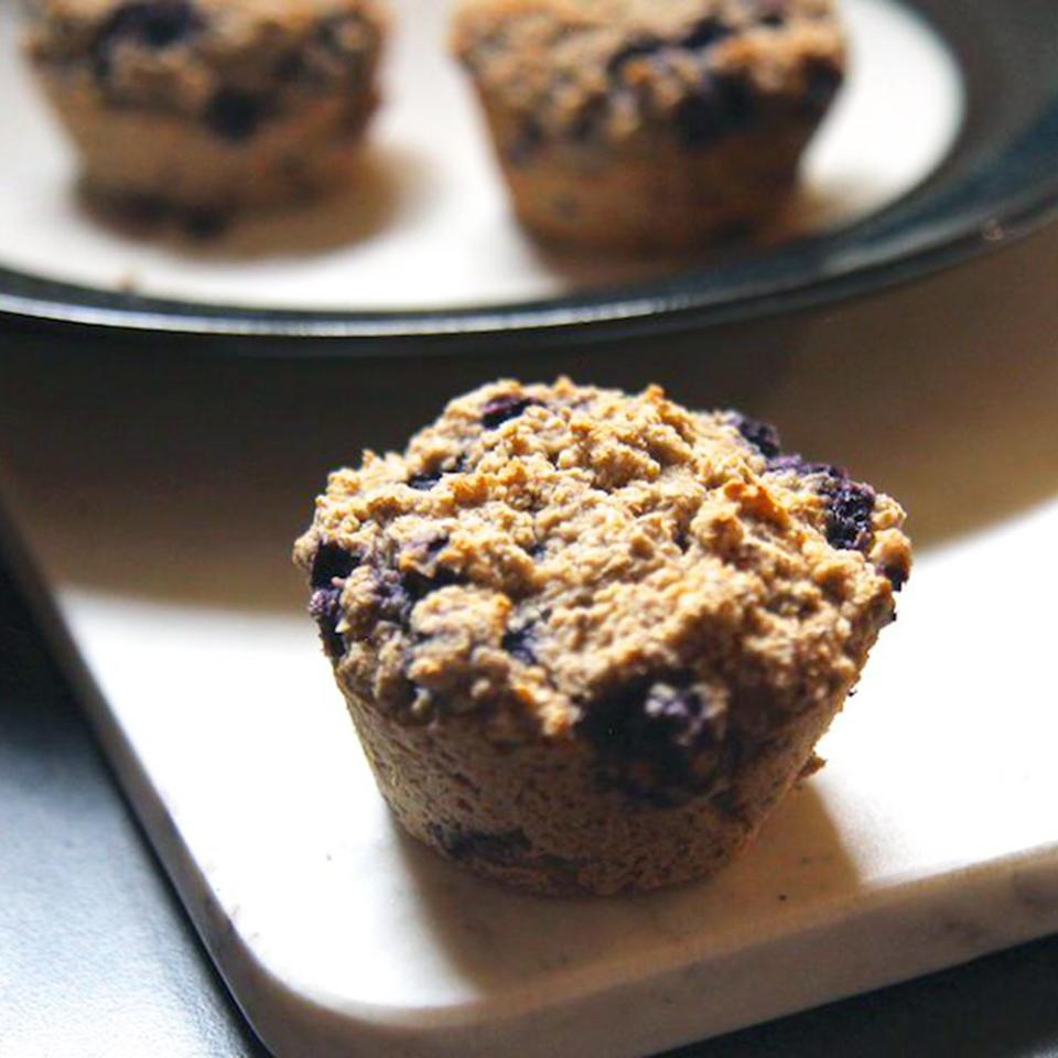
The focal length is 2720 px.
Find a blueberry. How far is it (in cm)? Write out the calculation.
Position in the image: (657, 737)
Edge pixels: (596, 749), (726, 723)
Size in pixels = √((726 - 596)² + (749 - 723)²) = 133 px
True size ≈ 1.5 cm
Distance = focal length · true size / size in pixels = 2720 · 1.5 / 133 = 30.7 cm
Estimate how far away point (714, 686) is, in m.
0.309
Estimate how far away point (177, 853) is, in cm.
33.7
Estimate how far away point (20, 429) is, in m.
0.421
